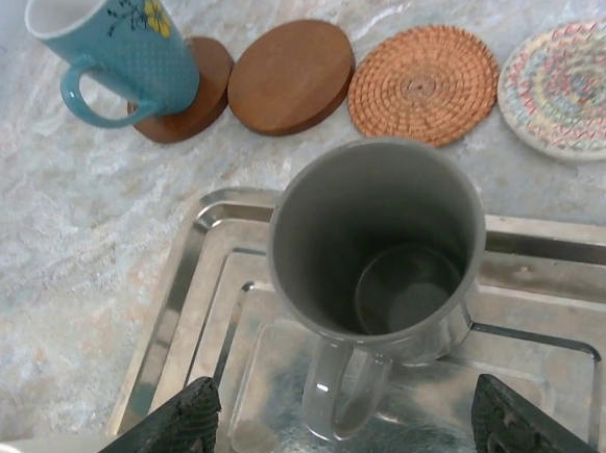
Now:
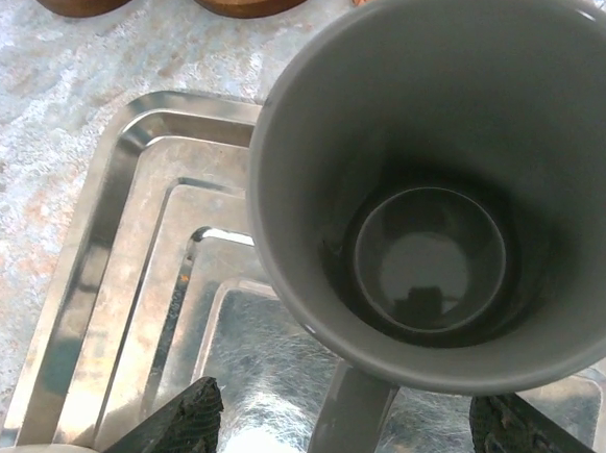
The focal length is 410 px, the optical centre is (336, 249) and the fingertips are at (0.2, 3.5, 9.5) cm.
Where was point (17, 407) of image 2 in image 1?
[114, 419]
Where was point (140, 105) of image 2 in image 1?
[208, 200]
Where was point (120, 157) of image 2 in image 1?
[194, 235]
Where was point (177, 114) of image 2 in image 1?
[233, 204]
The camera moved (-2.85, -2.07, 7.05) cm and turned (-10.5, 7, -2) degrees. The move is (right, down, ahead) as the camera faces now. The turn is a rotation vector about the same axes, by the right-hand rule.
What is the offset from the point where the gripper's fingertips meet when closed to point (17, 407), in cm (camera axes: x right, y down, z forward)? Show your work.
Same point in image 1: (114, 419)
Lens distortion: small
With the camera's turn undone = (114, 419) rotated by (10.5, -7, 2) degrees = (55, 337)
Parallax in y = 337 − 407 = -70 px
Pixels from centre = 337 − 249 = 88 px
Depth = (focal length × move down − pixels from centre × move ahead) / parallax = (410 × (-2.07) − 88 × 7.05) / (-70) = (-848.7 − 620.4) / (-70) = -1469.1 / (-70) = 21.0 cm
Right of the camera ≈ -16.6 cm
Down from the camera ≈ 8.2 cm
From the fingertips = (right, down, depth) − fingertips = (-16.6, 8.2, 21.0) − (0.2, 3.5, 9.5) = (-16.8, 4.7, 11.5) cm
Between the fingers? no
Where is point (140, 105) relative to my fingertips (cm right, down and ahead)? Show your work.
Same point in image 1: (208, 200)
Lens distortion: small
With the camera's turn undone = (208, 200) rotated by (10.5, -7, 2) degrees = (147, 111)
Parallax in x = 147 − 140 = 7 px, too small to triangulate
Estimated depth ≈ 21.7 cm
Right of the camera = (x − centre x) × depth / focal length = (140 − 336) × 21.7 / 410 = -10.4 cm
Down from the camera = (y − centre y) × depth / focal length = (105 − 249) × 21.7 / 410 = -7.6 cm
From the fingertips = (right, down, depth) − fingertips = (-10.4, -7.6, 21.7) − (0.2, 3.5, 9.5) = (-10.6, -11.1, 12.2) cm
Between the fingers? no
